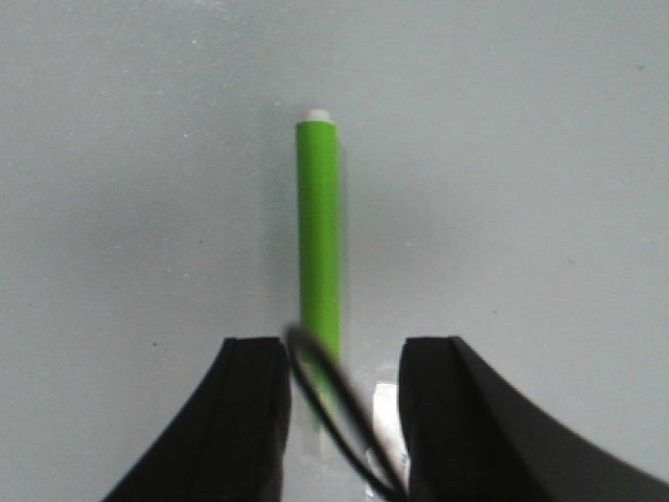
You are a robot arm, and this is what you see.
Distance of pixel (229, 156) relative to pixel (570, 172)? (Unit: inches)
About 5.4 inches.
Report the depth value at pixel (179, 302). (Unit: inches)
About 8.2 inches.
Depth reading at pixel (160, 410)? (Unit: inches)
About 8.2 inches.
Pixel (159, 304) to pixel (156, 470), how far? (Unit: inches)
About 5.6 inches.
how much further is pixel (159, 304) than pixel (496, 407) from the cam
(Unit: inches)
About 5.0 inches.
